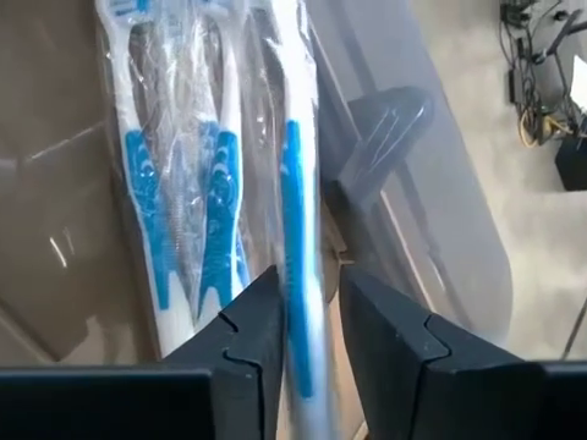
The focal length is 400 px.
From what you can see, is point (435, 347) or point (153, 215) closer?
point (435, 347)

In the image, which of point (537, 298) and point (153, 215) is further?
point (537, 298)

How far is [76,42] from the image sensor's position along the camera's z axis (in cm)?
13.4

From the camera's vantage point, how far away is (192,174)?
0.12m

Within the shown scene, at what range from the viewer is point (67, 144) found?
5.21 inches

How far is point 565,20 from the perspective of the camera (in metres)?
2.63

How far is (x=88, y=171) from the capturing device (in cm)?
13.6

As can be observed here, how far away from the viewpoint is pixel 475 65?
201.2 cm

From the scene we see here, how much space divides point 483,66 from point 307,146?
232.4 cm

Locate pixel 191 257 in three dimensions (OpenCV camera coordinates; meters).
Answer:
(-0.032, 0.012, 0.125)

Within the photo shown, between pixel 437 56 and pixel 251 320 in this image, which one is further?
pixel 437 56

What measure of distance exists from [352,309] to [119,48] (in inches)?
4.39

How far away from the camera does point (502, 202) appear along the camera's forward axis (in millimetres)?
2124

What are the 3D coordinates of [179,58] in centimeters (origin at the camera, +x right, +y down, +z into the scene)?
(-3.7, -5.2, 12.6)

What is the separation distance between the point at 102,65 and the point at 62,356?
3.97 inches

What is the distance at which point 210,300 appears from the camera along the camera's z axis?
0.396 feet

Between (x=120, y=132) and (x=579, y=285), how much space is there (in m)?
3.31

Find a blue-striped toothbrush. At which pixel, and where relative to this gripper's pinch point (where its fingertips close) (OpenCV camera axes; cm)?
(295, 183), offset (-0.7, -2.6, -1.0)
